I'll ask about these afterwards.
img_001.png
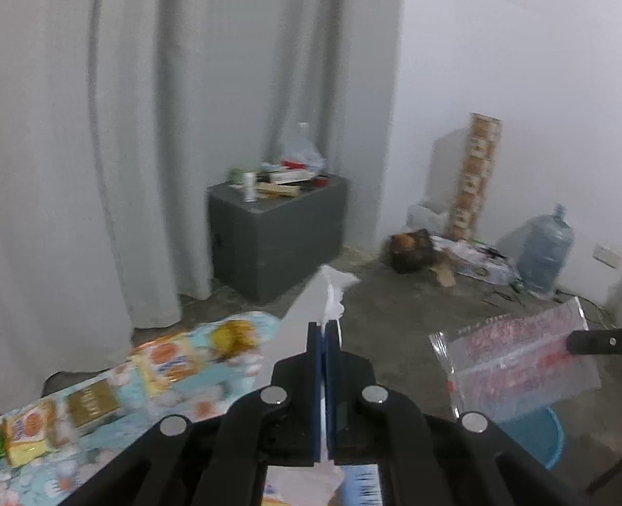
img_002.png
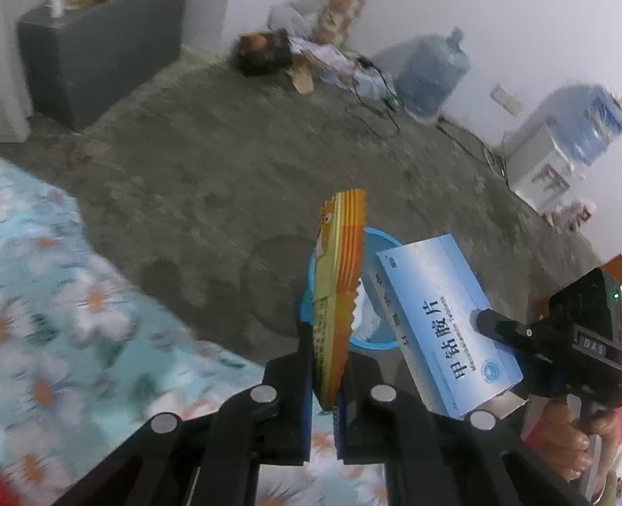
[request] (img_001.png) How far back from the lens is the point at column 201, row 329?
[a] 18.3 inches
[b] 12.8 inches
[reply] [a] 18.3 inches
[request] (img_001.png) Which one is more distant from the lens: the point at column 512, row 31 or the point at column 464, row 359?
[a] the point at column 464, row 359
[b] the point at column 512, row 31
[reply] [b] the point at column 512, row 31
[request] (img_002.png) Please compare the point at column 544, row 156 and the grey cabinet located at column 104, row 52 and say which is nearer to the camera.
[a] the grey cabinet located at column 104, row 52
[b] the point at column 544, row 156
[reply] [a] the grey cabinet located at column 104, row 52
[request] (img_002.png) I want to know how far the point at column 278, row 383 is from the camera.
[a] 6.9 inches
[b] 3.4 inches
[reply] [b] 3.4 inches
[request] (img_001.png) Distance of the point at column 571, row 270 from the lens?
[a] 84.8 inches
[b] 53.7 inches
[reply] [b] 53.7 inches
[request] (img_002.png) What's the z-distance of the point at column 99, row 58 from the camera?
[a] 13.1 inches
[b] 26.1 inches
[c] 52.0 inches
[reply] [b] 26.1 inches
